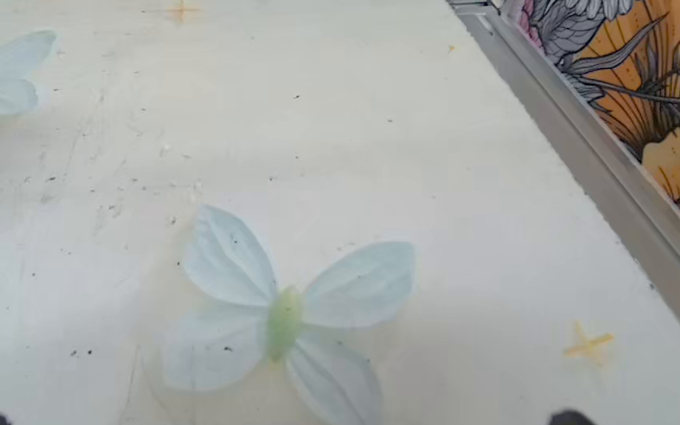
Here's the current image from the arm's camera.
please estimate depth for the spot at (75,216)
[metres] 0.241
The spot at (75,216) from the spot at (602,383), distance in metres? 0.230
Check which of the spot at (284,391) and the spot at (380,290) is farther from the camera. spot at (380,290)
What is the distance between the camera and the spot at (383,375) in metres? 0.216
